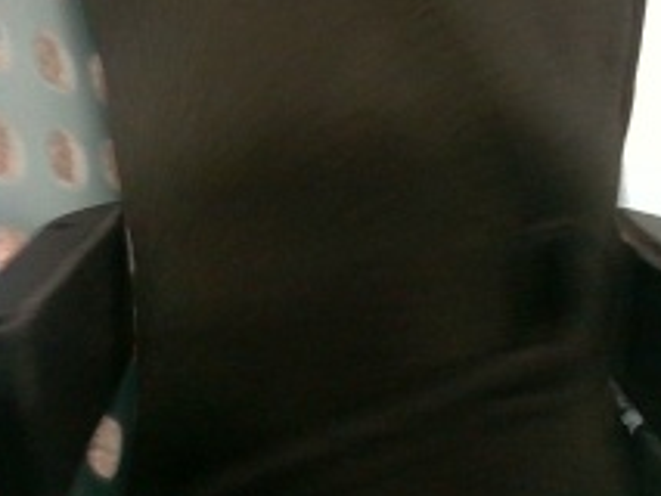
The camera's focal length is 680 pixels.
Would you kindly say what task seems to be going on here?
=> Possibly handling dark fabric; it's unclear
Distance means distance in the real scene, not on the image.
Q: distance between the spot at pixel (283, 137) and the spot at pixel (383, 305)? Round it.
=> 1 inch
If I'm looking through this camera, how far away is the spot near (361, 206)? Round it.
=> 4 inches
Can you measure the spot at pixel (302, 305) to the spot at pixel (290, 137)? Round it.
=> 1 inch
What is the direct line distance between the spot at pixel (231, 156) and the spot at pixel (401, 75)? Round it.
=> 1 inch
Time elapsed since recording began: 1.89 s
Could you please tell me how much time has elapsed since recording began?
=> 1.89 s
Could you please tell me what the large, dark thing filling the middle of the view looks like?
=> Dark brown or black fabric
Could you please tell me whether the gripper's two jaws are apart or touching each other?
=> The two jaws are apart, one at each side of the view.
